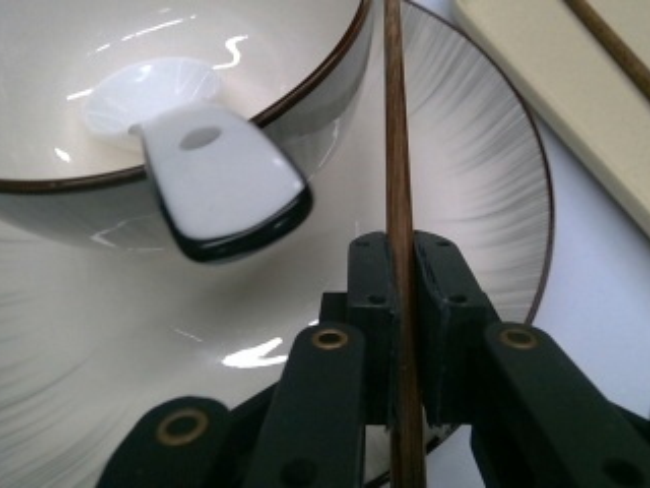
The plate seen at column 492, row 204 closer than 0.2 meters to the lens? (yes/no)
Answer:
Yes
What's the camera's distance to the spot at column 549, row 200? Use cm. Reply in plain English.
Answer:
The estimated depth of the spot at column 549, row 200 from the camera is 11.6 centimeters.
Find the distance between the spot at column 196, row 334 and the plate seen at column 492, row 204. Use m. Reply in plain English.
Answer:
The direct distance between the spot at column 196, row 334 and the plate seen at column 492, row 204 works out to 0.098 meters.
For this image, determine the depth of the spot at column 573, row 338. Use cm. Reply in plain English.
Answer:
The estimated depth of the spot at column 573, row 338 from the camera is 12.8 centimeters.
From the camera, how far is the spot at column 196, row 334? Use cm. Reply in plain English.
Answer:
The z-distance from the camera to the spot at column 196, row 334 is 13.3 centimeters.
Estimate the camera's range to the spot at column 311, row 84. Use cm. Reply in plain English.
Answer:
Measured from the camera, the spot at column 311, row 84 is 8.3 centimeters away.
